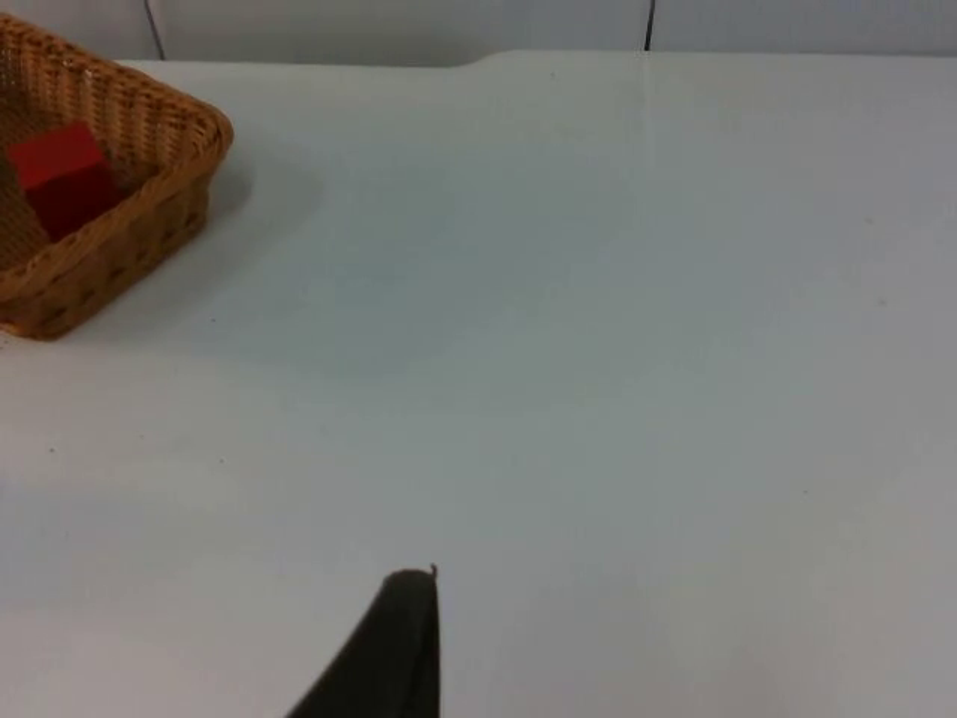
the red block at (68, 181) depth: 21 in.
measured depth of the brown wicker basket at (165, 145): 24 in.
